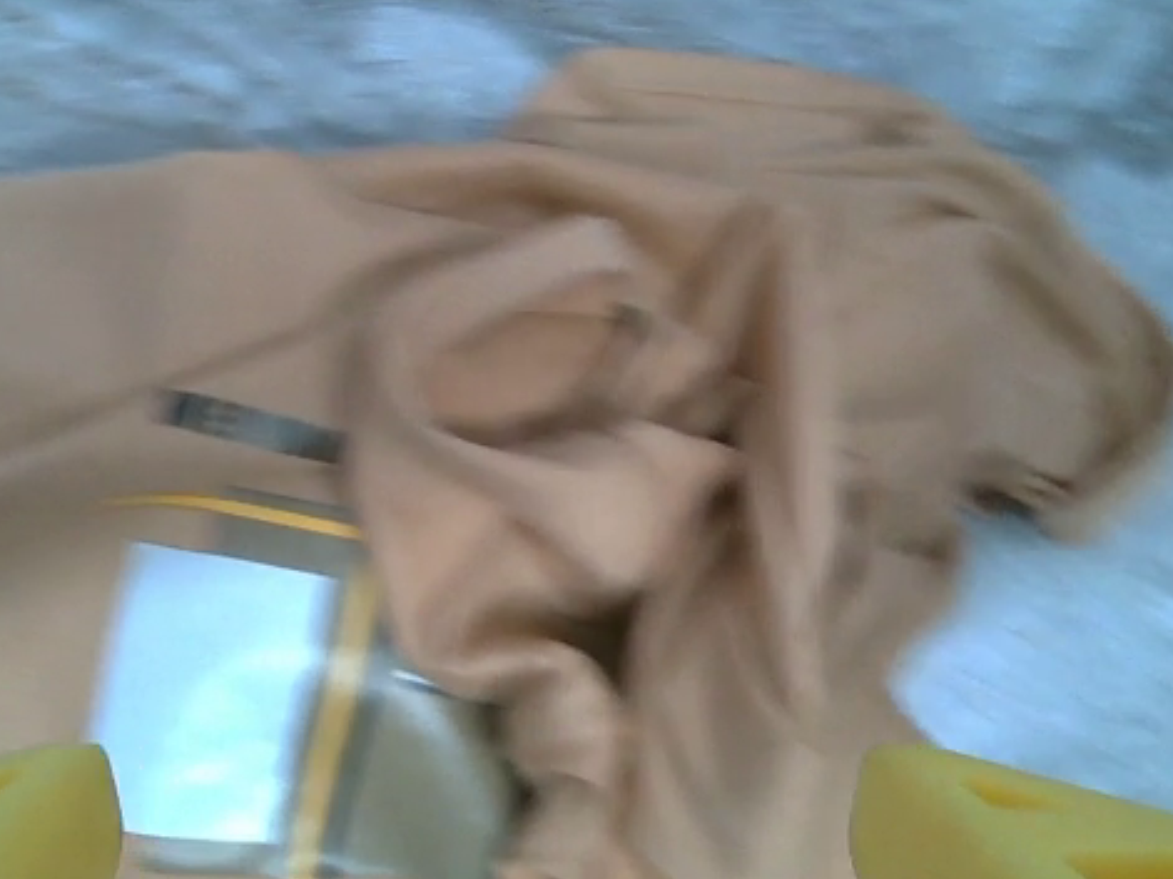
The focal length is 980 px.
> Find the true width of the small white label. A rough figure will do. Tell me briefly.
Edge to edge, the small white label spans 4 cm.
> What's the end-to-end length of the small white label? A rough figure will do. Tell me briefly.
The true length of the small white label, not its pixel size, is 6 cm.
> Estimate the camera's range to the small white label. A rough figure will do. Tell me briefly.
The camera sees the small white label at a depth of 21 cm.
